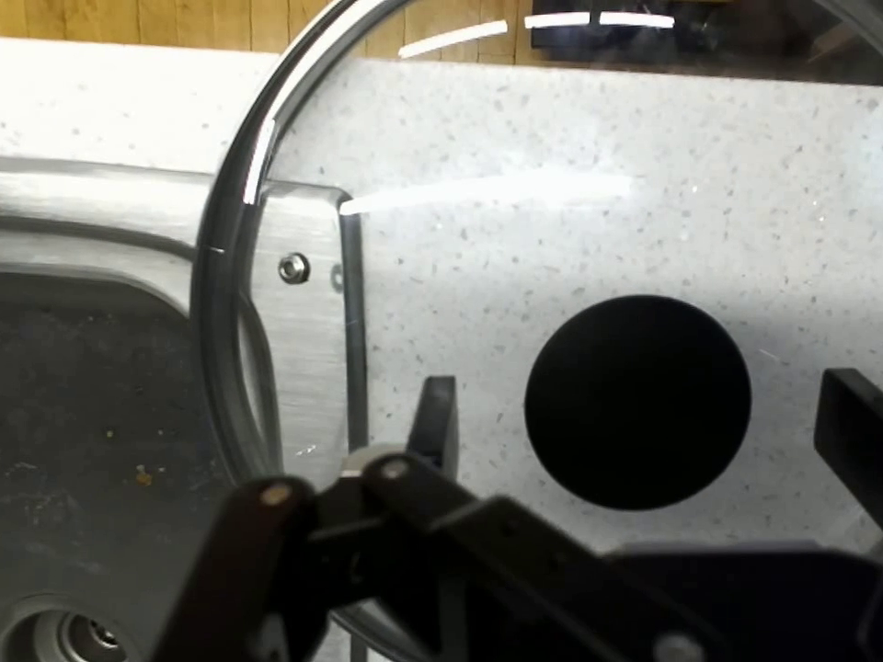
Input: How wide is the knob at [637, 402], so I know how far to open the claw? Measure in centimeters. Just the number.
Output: 5.7
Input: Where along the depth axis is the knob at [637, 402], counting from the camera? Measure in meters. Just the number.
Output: 0.168
